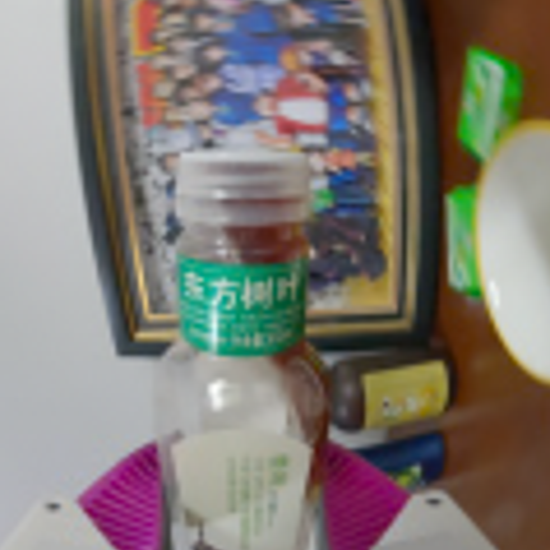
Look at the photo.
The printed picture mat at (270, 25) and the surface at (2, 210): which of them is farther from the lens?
The surface at (2, 210) is more distant.
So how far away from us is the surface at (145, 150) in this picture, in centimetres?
Maybe 37 centimetres.
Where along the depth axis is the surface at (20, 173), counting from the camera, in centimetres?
The surface at (20, 173) sits about 39 centimetres away.
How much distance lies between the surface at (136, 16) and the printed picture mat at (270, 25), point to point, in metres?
0.13 metres or so.
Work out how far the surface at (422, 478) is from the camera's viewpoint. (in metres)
It's roughly 0.37 metres from the lens.
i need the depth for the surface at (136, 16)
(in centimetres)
Looks like 32 centimetres.
